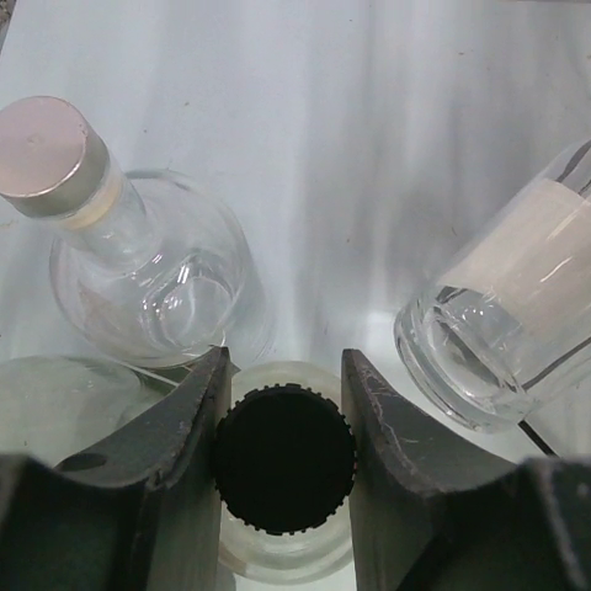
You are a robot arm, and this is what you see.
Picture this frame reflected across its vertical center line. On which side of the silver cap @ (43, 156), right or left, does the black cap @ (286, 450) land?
left
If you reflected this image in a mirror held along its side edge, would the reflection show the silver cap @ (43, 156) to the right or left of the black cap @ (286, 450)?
right
